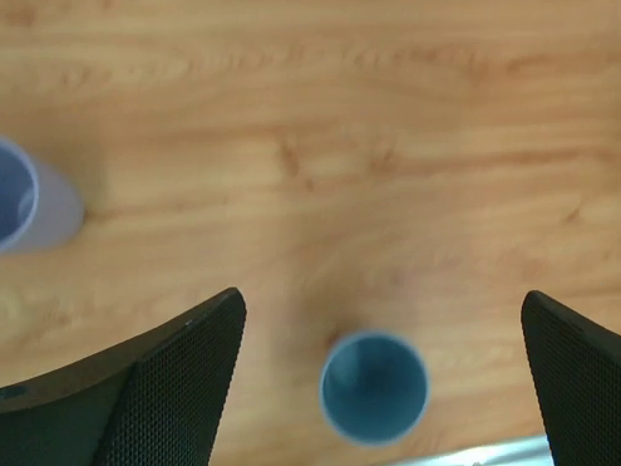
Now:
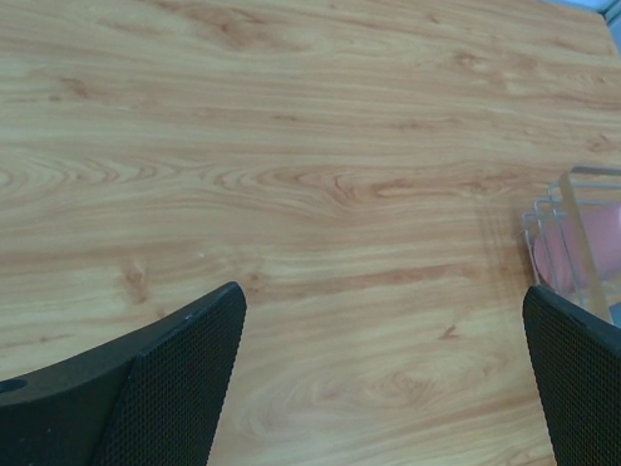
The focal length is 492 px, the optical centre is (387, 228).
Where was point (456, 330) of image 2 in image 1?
[579, 215]
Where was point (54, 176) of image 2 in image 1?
[222, 61]
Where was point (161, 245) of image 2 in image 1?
[308, 124]
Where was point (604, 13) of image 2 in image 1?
out of view
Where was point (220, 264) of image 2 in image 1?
[359, 142]
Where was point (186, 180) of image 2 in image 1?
[329, 61]
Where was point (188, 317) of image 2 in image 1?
on the gripper
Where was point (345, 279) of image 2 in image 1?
[472, 159]
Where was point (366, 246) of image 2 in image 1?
[497, 127]
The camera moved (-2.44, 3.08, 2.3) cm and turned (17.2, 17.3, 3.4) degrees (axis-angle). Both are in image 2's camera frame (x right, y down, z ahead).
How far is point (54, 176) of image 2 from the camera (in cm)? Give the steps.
Match in image 1: (222, 61)
Lens distortion: small
Corrected for the turn = (222, 61) rotated by (-17.2, -17.3, -3.4) degrees = (40, 217)
Shift in y = 217 − 176 = 41 px
Pixels from centre = 217 − 228 = -11 px
Depth = (focal length × move down − pixels from centre × move ahead) ÷ shift = (492 × 3.08 − (-11) × 2.3) ÷ 41 = (1515.36 − (-25.3)) ÷ 41 = 1540.66 ÷ 41 = 37.6 cm
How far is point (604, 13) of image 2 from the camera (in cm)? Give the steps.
Match in image 1: out of view, so can't triangulate
Depth by eye ≈ 91.2 cm
